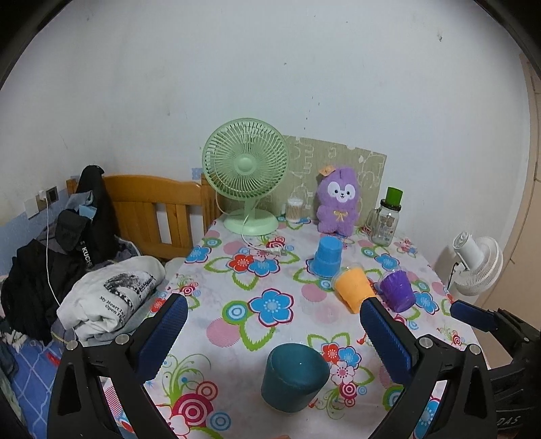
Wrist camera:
**Estimate depth: the green lid at x=394, y=196. I need it in metres. No need to be exact.**
0.55

**Please estimate how far the dark teal cup at x=293, y=377 lies from the blue cup at x=326, y=257. I need it in metres. No need to be exact.**
0.30

**What is the Euclidean distance between the green lid at x=394, y=196 and point x=314, y=334 (metres)? No need to be exact.**
0.47

**I want to know how far the flowered tablecloth at x=237, y=324 is from the purple plush toy at x=338, y=201. I need it in metres. No need to be exact.**
0.47

